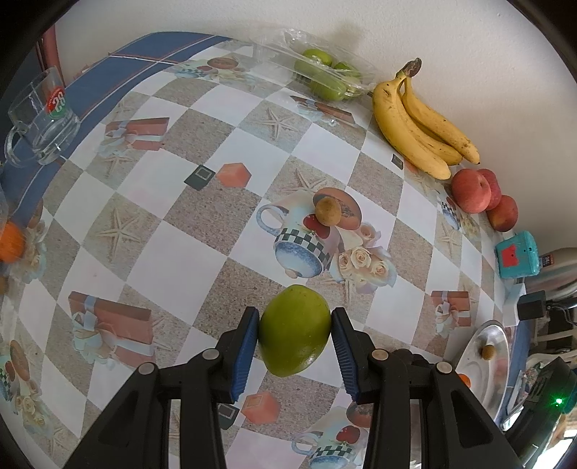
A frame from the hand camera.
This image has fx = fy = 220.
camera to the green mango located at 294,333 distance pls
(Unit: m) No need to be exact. 0.10 meters.
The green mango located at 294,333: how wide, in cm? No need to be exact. About 4 centimeters across.
